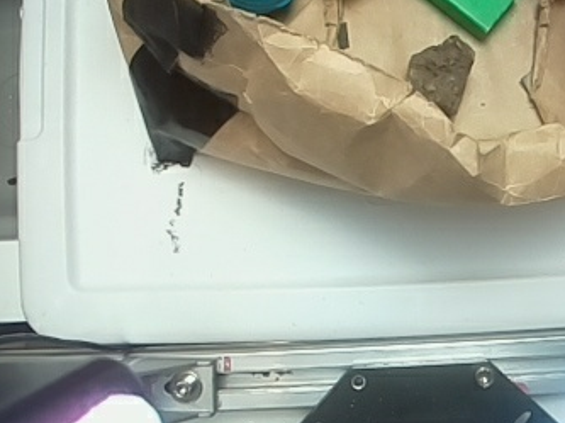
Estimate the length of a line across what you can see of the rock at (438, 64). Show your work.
Actual size ≈ 2.8 cm
Endpoints: (420, 50), (464, 85)
Apparent size = √((464 − 420)² + (85 − 50)²) = 56 px
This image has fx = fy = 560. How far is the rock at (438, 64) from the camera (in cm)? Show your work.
Distance from the camera = focal length × actual size ÷ apparent size = 560 × 2.8 ÷ 56 = 28.0 cm
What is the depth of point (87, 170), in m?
0.292
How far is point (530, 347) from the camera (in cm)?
29.1
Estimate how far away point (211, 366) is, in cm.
28.6
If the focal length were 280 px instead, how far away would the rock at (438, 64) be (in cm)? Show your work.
Distance from the camera = focal length × actual size ÷ apparent size = 280 × 2.8 ÷ 56 = 14.0 cm
